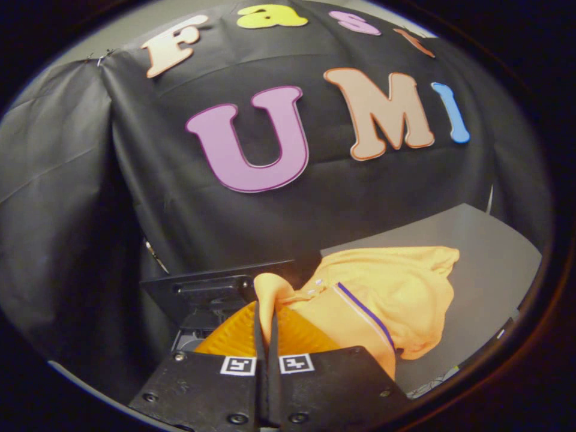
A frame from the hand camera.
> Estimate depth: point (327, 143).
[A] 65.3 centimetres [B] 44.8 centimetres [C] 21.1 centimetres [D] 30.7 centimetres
[B] 44.8 centimetres
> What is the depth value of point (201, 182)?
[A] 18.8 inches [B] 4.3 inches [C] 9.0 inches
[A] 18.8 inches
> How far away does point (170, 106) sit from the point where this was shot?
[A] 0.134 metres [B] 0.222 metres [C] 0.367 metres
[C] 0.367 metres
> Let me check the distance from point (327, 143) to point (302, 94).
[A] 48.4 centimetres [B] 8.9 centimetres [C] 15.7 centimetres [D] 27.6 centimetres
[C] 15.7 centimetres
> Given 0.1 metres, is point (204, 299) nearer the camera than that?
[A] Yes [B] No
[B] No
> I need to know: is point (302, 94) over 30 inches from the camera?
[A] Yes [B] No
[B] No
